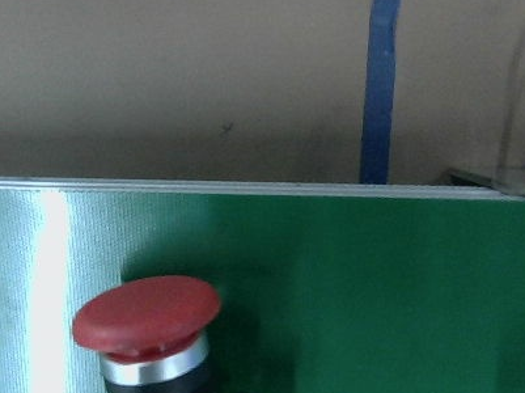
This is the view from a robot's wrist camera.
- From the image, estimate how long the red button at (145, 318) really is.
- Approximately 0.038 m
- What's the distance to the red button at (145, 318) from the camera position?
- Approximately 0.150 m
